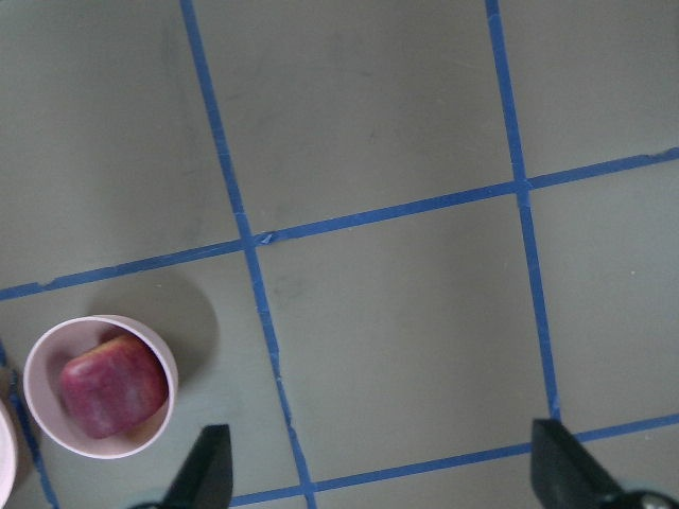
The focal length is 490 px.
tcp to the bowl at <42, 371> along the approach axis, how far
Roughly is fine.
Around 9 in.
Along the gripper's forward direction, how far do the fingertips have left to the apple at <112, 387>? Roughly is fine.
Around 8 in.
Whether the bowl at <42, 371> is to the gripper's right. Return a boolean.
False
From the jaws, how far left or right is the apple at <112, 387>? Roughly is fine.
Left by 7 in.
